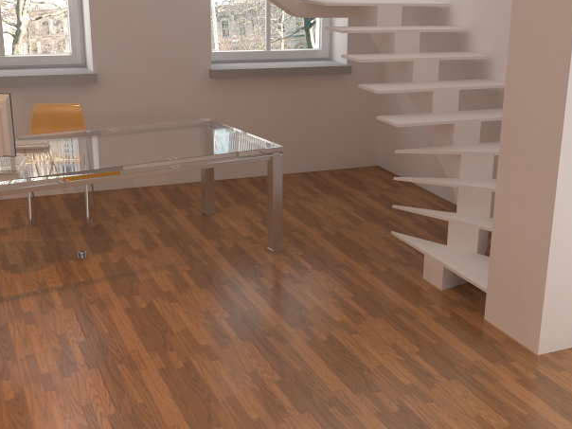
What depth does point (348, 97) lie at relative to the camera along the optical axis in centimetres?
794

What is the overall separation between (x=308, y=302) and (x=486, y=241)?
4.32 ft

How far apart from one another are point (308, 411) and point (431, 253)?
183cm

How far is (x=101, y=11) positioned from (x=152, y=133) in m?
1.48

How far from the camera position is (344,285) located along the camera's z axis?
17.4 ft

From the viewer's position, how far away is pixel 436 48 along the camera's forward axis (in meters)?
7.06

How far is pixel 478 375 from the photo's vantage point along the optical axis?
13.7 feet

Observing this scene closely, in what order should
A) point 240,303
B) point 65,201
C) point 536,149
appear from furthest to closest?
point 65,201 > point 240,303 > point 536,149

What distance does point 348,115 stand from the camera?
26.2ft

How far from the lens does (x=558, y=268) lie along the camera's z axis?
4.26 m

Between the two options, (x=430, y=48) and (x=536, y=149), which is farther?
(x=430, y=48)

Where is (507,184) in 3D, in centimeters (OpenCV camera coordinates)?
(120, -17, 448)

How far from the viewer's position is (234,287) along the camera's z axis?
5.28m

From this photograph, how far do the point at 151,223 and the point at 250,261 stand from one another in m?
1.11

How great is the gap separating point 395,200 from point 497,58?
59.9 inches

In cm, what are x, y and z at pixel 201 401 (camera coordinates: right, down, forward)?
(-39, 87, 396)

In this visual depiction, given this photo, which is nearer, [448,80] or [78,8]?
[448,80]

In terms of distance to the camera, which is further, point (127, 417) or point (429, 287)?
point (429, 287)

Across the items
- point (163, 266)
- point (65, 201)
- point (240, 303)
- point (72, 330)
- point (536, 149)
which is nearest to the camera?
point (536, 149)

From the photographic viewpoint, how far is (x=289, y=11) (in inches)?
270

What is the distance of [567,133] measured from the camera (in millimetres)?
4028

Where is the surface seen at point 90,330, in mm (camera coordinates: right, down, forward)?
(-1063, 633, 4695)

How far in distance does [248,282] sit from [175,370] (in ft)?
3.94
